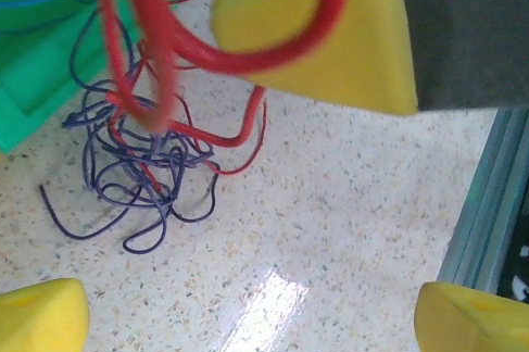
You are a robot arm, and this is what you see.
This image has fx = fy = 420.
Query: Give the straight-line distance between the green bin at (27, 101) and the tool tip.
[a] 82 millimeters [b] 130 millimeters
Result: b
